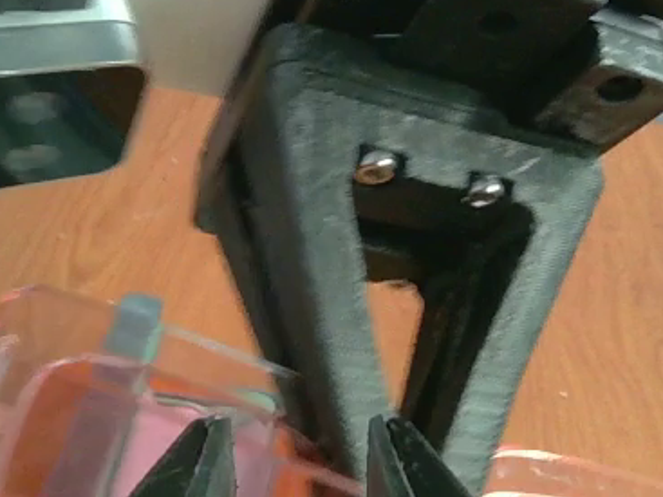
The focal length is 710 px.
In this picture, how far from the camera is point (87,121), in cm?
About 13 centimetres.
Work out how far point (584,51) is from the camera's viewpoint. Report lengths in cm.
About 12 centimetres.
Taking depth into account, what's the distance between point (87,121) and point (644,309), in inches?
About 17 inches.
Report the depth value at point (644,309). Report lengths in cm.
About 47 centimetres.
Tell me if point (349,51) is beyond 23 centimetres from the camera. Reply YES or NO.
NO.
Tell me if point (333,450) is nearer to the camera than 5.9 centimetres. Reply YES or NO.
NO.
